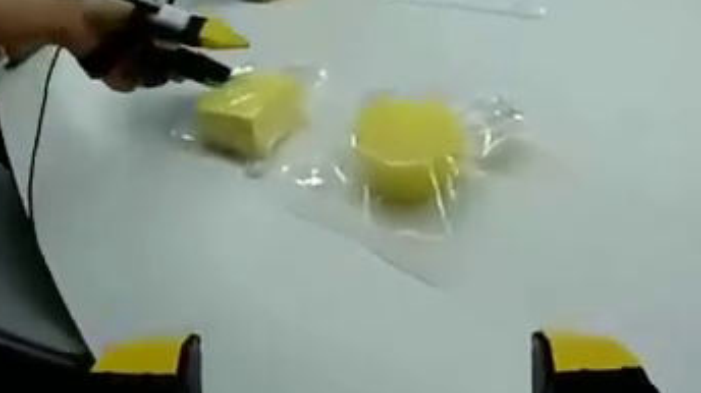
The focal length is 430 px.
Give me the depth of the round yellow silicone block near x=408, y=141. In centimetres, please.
28.6 centimetres

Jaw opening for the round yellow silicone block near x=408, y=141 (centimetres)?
7.2 centimetres

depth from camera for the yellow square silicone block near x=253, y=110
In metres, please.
0.354 metres

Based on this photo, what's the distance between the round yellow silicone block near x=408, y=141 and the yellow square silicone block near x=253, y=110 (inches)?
5.6 inches

